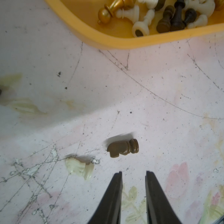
distance from camera to the point at <30, 159>? Give it in cm. A rough figure will do. -> From where the picture was taken, the point at <30, 159> is about 15 centimeters away.
Let me know the depth of the mat at pixel <170, 97>. Give it in cm. A rough figure will do. -> Looking through the camera, the mat at pixel <170, 97> is about 17 centimeters away.
Is the point at <208, 140> farther from the camera than the point at <97, 188>, or is it the other way around? -> Looking at the point at <208, 140> and the point at <97, 188>, the one further back is the point at <208, 140>.
Need the closer of the point at <131, 25> and the point at <193, 77> to the camera. -> Between the point at <131, 25> and the point at <193, 77>, the one that comes first in depth is the point at <131, 25>.
